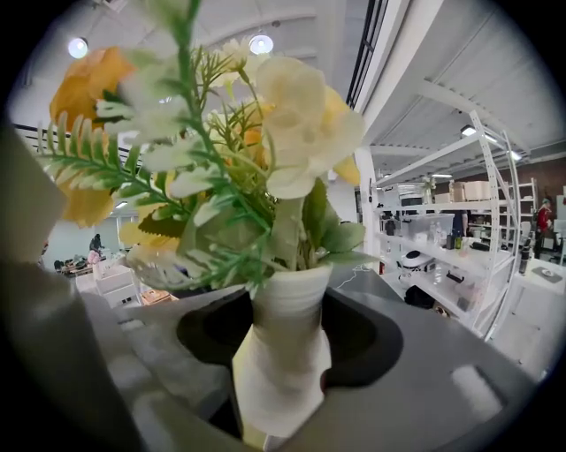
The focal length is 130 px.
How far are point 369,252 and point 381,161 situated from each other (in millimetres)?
2812

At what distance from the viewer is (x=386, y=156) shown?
2.716 meters

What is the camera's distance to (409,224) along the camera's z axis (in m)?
1.258

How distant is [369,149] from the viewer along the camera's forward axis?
212.3 centimetres

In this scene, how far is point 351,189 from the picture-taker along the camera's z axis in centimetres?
543.9

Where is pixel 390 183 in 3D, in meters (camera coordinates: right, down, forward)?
(1.562, -0.589, 1.642)

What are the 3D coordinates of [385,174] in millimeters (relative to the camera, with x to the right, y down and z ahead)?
(3604, -1751, 4009)

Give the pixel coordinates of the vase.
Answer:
[283,340]

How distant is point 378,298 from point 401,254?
102.1cm

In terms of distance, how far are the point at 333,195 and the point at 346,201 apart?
615 millimetres

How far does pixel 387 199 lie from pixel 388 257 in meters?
1.008

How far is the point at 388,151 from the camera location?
2.437m

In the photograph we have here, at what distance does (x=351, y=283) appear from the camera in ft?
6.335

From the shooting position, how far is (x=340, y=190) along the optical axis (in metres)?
5.522

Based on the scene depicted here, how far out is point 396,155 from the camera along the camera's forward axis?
100.07 inches
